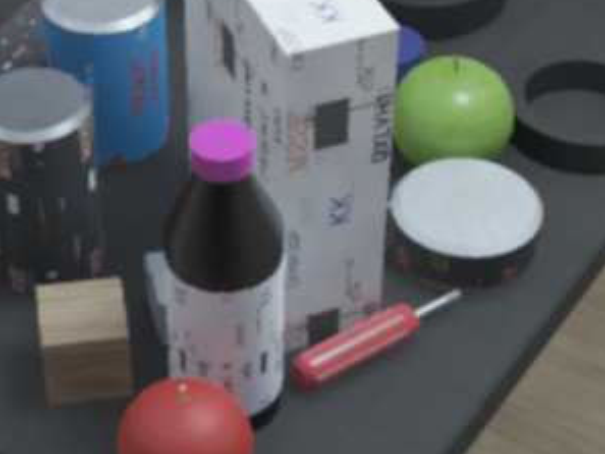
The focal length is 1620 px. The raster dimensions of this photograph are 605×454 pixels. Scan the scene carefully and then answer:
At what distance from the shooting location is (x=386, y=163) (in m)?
0.838

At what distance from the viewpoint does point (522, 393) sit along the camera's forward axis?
6.228 feet

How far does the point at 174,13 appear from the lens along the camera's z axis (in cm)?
114.8

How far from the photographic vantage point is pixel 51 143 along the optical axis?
851mm

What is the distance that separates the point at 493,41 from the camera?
1126mm

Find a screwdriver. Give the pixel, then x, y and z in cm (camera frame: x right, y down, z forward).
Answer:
[361, 343], at (3.1, 6.2, 88.3)

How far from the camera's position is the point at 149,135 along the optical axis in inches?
39.75

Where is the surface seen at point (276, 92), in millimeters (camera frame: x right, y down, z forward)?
(-13, -66, 794)

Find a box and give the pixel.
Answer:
[296, 94]

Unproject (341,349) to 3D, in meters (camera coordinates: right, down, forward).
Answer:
(0.020, 0.065, 0.877)

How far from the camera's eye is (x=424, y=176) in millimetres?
962

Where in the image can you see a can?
(113,53)

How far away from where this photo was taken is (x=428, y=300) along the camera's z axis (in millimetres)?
935
